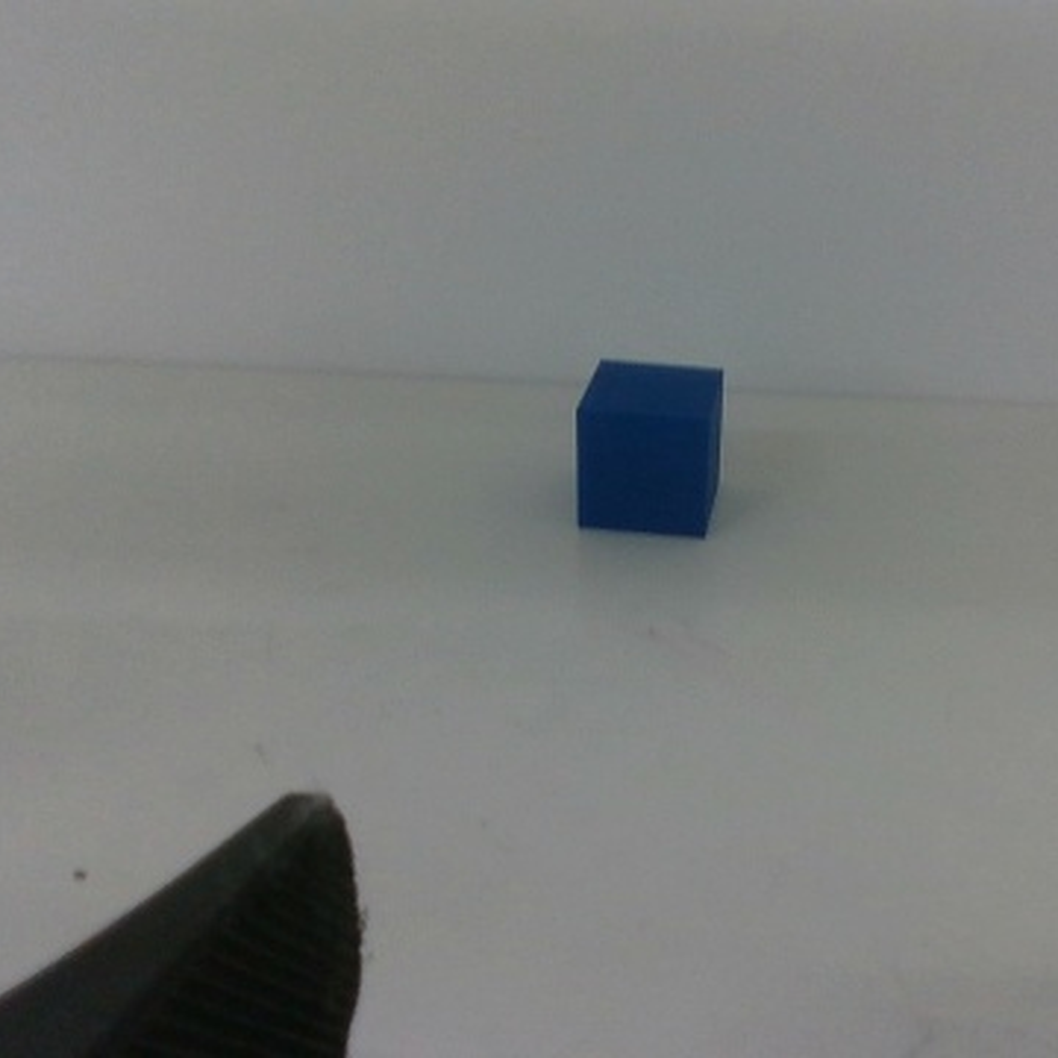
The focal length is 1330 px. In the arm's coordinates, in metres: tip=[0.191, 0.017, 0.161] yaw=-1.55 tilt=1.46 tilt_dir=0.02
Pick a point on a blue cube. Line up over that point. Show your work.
Blue cube: at (648, 445)
Going straight down, the gripper lands: below the picture
Offset right in the picture ≈ -0.019 m
Offset up in the picture ≈ 0.357 m
Picture right, in the arm's axes = (cos(yaw), sin(yaw)) = (cos(-1.55), sin(-1.55)) = (0.021, -1.000)
Picture up, in the arm's axes = (-sin(yaw), cos(yaw)) = (1.000, 0.021)
Move = offset right * picture right + offset up * picture up = -0.019 * (0.021, -1.000) + 0.357 * (1.000, 0.021) = (0.357, 0.026) m
Target = tip + move = (0.191, 0.017) + (0.357, 0.026) = (0.548, 0.043) m
Distance to move = sqrt(0.357^2 + 0.026^2) = 0.358 m
Lined up before moving (within 0.02 m)? 0.358 >= 0.02, so no
